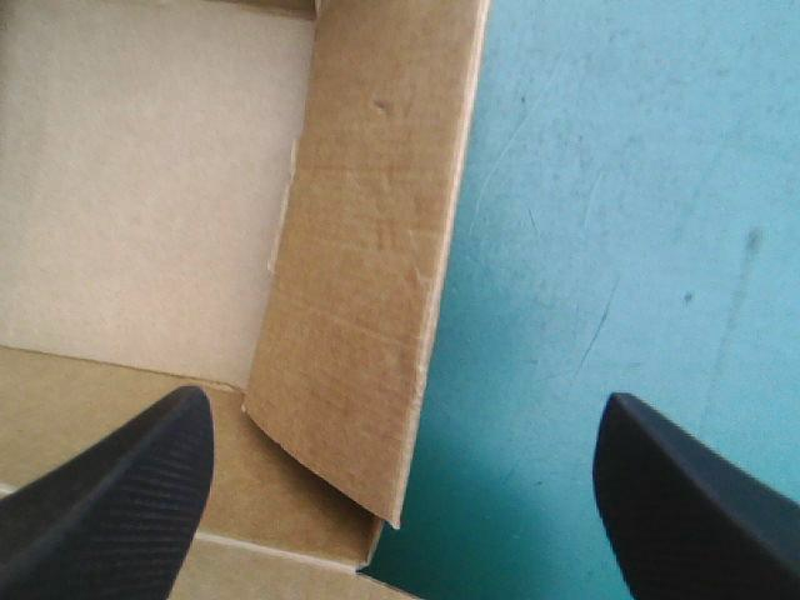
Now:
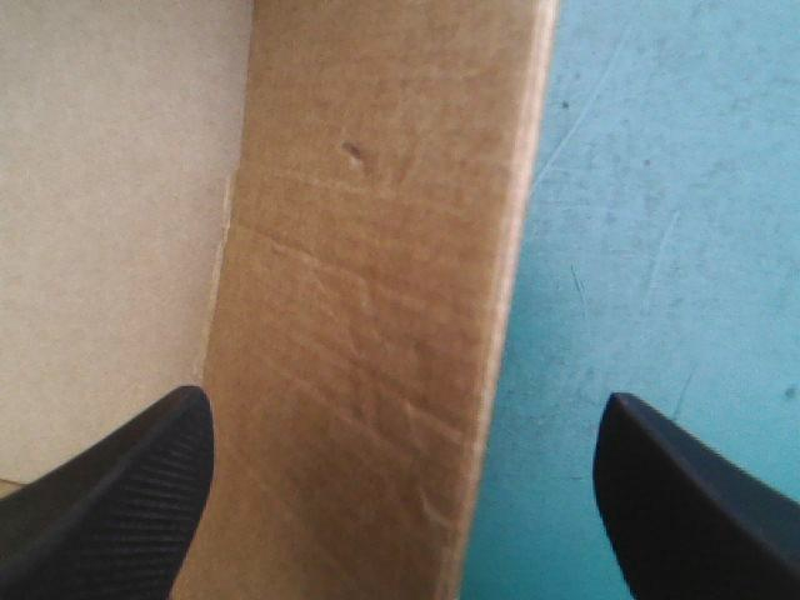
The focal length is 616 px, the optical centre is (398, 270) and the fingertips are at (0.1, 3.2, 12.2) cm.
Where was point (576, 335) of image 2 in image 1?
[533, 258]
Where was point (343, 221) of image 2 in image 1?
[373, 146]
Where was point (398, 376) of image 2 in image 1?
[405, 218]
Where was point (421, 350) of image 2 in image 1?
[417, 199]
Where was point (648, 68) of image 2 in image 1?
[580, 74]
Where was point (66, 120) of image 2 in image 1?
[178, 111]
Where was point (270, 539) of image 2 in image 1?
[325, 340]
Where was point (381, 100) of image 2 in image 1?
[396, 73]
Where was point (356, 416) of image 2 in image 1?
[380, 249]
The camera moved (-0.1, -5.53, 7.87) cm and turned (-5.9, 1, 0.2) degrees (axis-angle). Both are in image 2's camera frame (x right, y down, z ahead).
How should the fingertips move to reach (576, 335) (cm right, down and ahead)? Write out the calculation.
Same point in image 1: (533, 258)
Lens distortion: small
Without the rotation = (533, 258) rotated by (5.9, -1, -0.2) degrees = (523, 194)
Shift in y = 194 - 335 = -141 px
Pixels from centre = 194 - 270 = -76 px
Depth = (focal length * move down - pixels from centre * move ahead) / shift = (616 * (-5.53) - (-76) * 7.87) / (-141) = (-3406.48 - (-598.12)) / (-141) = -2808.36 / (-141) = 19.9 cm
Right of the camera = (x - centre x) * depth / focal length = (576 - 398) * 19.9 / 616 = 5.8 cm
Down from the camera = (y - centre y) * depth / focal length = (335 - 270) * 19.9 / 616 = 2.1 cm
Offset = (right, down, depth) - fingertips = (5.8, 2.1, 19.9) - (0.1, 3.2, 12.2) = (5.7, -1.1, 7.7) cm
Between the fingers? no
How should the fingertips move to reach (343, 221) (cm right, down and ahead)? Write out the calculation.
Same point in image 1: (373, 146)
Lens distortion: small
Without the rotation = (373, 146) rotated by (5.9, -1, -0.2) degrees = (361, 78)
Shift in y = 78 - 221 = -143 px
Pixels from centre = 78 - 270 = -192 px
Depth = (focal length * move down - pixels from centre * move ahead) / shift = (616 * (-5.53) - (-192) * 7.87) / (-143) = (-3406.48 - (-1511.04)) / (-143) = -1895.44 / (-143) = 13.3 cm
Right of the camera = (x - centre x) * depth / focal length = (343 - 398) * 13.3 / 616 = -1.2 cm
Down from the camera = (y - centre y) * depth / focal length = (221 - 270) * 13.3 / 616 = -1.1 cm
Offset = (right, down, depth) - fingertips = (-1.2, -1.1, 13.3) - (0.1, 3.2, 12.2) = (-1.3, -4.3, 1.1) cm
Between the fingers? no
